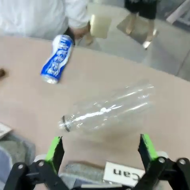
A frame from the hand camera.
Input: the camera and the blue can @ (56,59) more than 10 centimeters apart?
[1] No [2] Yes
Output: 2
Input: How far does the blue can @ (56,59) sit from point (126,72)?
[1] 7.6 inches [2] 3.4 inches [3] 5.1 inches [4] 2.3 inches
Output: 1
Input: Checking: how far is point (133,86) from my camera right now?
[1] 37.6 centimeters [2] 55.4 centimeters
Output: 1
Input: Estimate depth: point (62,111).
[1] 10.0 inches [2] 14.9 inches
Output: 2
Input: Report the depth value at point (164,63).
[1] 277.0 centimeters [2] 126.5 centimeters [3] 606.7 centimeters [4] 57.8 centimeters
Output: 2
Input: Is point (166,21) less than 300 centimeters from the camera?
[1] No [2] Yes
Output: 2
